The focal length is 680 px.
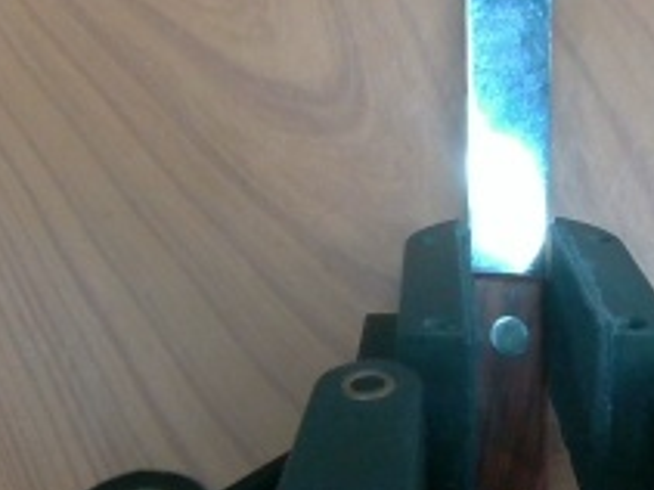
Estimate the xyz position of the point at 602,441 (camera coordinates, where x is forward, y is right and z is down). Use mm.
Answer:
(72, 31, 22)

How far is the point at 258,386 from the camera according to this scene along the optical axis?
0.402 ft

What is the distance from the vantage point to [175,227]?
132mm

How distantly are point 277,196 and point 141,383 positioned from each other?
41 millimetres

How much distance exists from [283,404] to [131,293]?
0.116 feet

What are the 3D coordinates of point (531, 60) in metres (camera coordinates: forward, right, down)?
(0.093, 0.029, -0.027)

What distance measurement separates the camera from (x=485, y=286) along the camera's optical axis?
9.1 cm

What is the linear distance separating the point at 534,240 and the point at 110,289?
0.080m

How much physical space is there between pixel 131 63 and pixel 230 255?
4.5 centimetres

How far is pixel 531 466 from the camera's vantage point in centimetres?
8.5

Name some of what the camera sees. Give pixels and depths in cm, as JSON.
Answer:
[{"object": "steel blade", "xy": [509, 54], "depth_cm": 9.4}, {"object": "wooden handle", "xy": [506, 379], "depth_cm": 8.7}]

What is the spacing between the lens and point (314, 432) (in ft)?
0.211

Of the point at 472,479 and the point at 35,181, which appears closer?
the point at 472,479

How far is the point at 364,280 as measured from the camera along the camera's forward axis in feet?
0.397

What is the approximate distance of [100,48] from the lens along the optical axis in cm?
14.3

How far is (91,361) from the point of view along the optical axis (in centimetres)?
13.1

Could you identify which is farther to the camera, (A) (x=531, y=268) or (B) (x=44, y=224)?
(B) (x=44, y=224)

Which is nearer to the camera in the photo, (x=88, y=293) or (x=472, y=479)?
(x=472, y=479)
